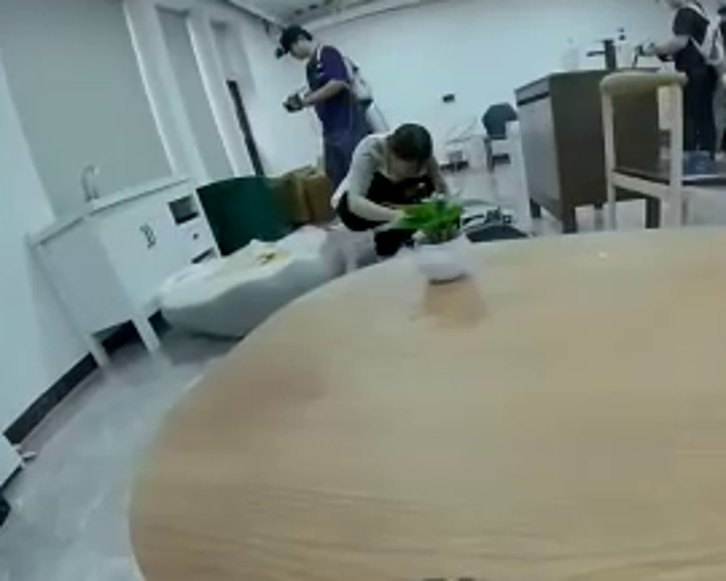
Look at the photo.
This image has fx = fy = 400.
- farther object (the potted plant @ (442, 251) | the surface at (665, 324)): The potted plant @ (442, 251).
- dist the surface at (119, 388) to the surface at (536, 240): 194.3 centimeters.
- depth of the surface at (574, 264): 38.1 centimeters.
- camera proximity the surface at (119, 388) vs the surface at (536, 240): The surface at (536, 240).
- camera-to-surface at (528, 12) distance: 404.7 centimeters.
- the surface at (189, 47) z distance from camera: 411.9 centimeters.
